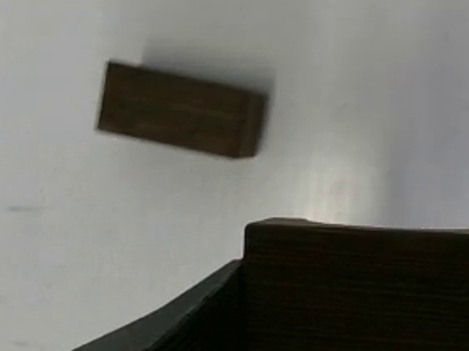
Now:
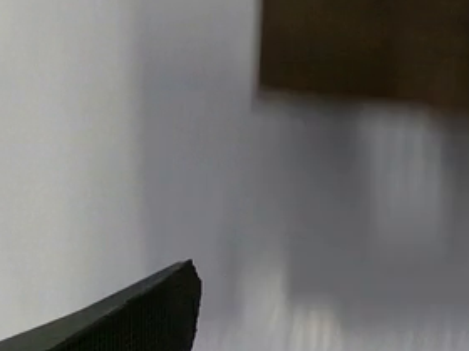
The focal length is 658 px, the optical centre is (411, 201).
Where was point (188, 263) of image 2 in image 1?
on the gripper
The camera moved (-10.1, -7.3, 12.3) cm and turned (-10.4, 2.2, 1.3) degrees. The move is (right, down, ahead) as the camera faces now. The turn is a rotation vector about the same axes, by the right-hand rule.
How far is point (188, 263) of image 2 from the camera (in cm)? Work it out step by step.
Match in image 1: it moves with the camera, so can't triangulate
Depth ≈ 15.1 cm
